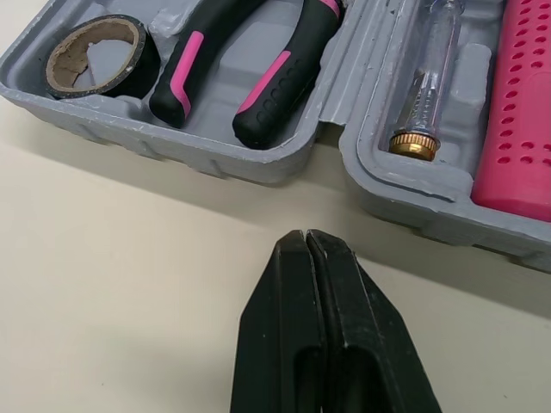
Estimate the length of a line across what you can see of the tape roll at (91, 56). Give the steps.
Real size ≈ 4.1 cm
Endpoints: (50, 56), (158, 56)
Apparent size = 158 - 50 = 108 px
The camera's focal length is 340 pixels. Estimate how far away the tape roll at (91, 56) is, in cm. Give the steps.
Depth = focal length * real size / apparent size = 340 * 4.1 / 108 = 12.9 cm
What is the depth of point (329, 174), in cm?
11.0
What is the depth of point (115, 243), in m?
0.108
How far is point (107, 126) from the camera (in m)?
0.107
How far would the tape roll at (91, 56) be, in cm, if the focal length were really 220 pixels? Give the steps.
Depth = focal length * real size / apparent size = 220 * 4.1 / 108 = 8.4 cm
